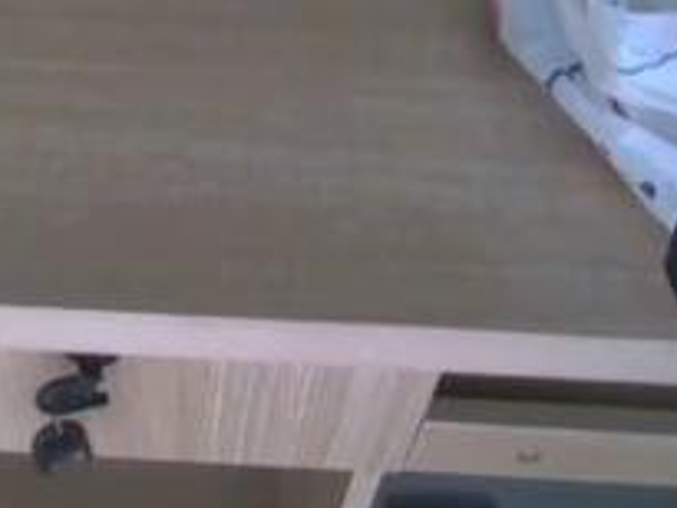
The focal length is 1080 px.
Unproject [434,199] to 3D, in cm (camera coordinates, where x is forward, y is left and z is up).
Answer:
(44.5, -3.6, 2.0)

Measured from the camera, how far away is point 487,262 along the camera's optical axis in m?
0.430

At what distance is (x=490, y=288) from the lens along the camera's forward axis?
42.3cm

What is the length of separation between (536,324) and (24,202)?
0.198 m

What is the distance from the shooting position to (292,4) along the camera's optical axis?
505 mm

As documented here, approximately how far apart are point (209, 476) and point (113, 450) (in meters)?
0.482

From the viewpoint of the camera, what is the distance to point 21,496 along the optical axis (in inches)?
36.28

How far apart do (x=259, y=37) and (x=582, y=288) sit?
0.177m

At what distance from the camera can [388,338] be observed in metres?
0.405

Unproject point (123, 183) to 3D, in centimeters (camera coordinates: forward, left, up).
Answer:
(42.5, 8.5, 2.7)

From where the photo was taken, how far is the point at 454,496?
3.822 feet

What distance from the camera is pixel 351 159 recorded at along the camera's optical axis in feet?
1.481

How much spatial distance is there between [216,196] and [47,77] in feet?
0.315

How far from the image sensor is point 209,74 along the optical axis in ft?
1.543

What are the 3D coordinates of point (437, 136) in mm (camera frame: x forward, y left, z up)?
(466, -39, 47)

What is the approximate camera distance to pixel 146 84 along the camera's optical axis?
1.512 feet
